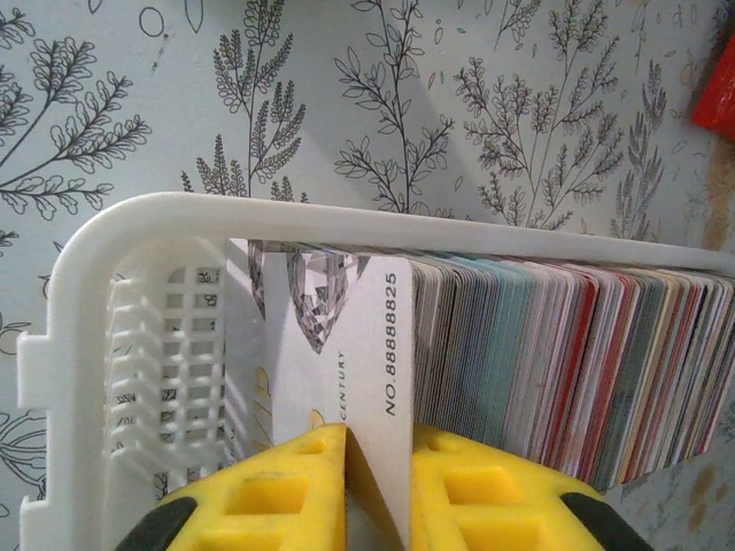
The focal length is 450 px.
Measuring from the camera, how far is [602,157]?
203 millimetres

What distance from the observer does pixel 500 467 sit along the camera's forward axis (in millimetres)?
70

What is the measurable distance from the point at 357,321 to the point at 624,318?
0.102 meters

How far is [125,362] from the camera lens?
0.410 feet

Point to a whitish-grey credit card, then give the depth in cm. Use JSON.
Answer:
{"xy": [356, 333], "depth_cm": 8.4}

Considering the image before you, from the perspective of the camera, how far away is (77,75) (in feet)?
0.340

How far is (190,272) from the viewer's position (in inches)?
5.03

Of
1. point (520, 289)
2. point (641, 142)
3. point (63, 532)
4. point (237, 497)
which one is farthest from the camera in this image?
point (641, 142)

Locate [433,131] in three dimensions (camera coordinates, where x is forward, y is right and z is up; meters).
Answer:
(0.155, 0.022, 0.050)

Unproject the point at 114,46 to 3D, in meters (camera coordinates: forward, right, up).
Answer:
(0.106, -0.061, 0.054)

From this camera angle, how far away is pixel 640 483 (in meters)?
0.320

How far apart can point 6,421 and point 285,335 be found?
0.078m

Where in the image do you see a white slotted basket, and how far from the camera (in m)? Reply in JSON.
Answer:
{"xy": [149, 230], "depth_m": 0.082}

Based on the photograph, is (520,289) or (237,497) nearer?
(237,497)

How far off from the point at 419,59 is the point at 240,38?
0.190ft

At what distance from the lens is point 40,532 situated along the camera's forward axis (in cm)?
8.6

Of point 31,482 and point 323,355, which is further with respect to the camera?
point 31,482

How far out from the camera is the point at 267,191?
0.133m

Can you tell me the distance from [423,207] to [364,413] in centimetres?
9.4
